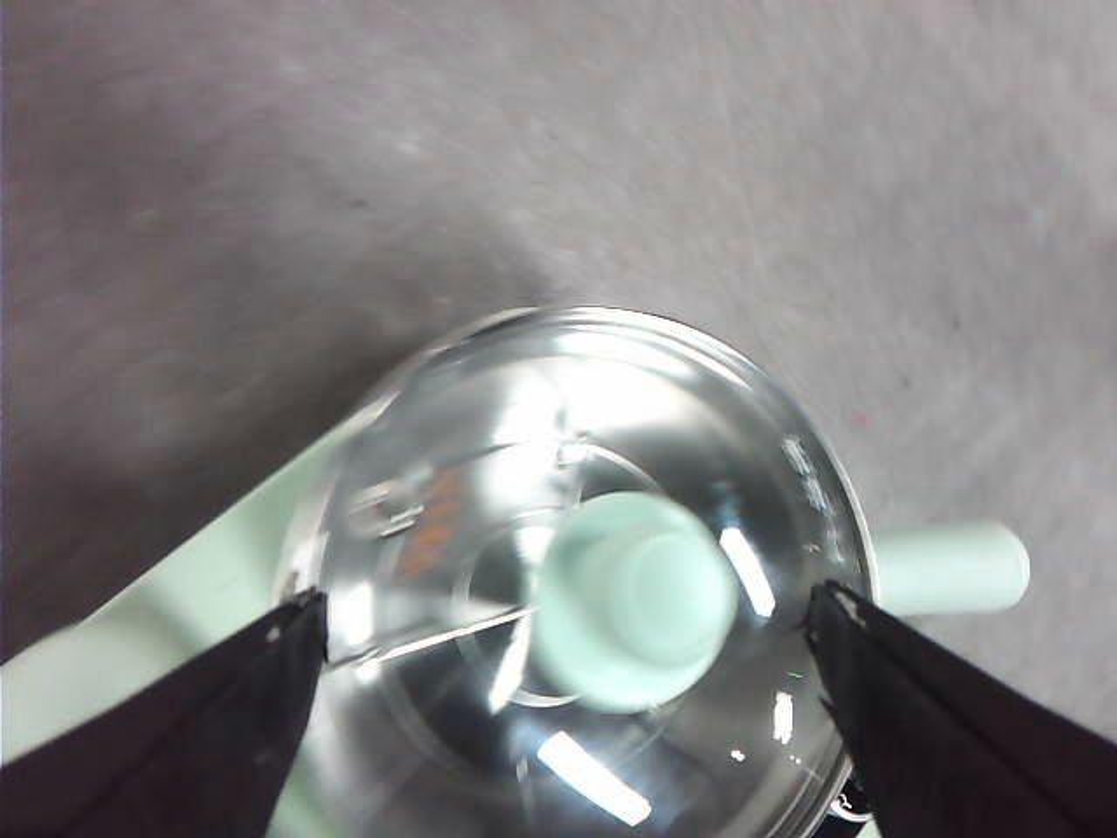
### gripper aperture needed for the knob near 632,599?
approx. 4.4 cm

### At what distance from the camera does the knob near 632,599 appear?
approx. 16.5 cm

